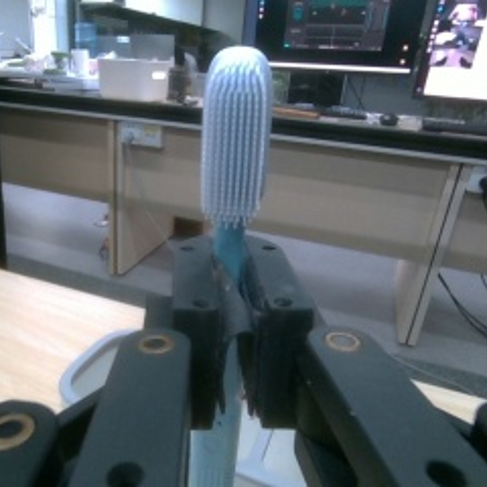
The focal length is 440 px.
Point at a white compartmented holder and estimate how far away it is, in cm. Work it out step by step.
Position in the image: (132, 78)
Edge pixels: (100, 80), (167, 80)
Apparent size = 167 - 100 = 67 px
Real size ≈ 24.7 cm
Depth = focal length · real size / apparent size = 440 · 24.7 / 67 = 162.2 cm
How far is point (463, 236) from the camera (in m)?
1.356
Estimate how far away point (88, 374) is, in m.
0.259
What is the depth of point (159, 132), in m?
1.609
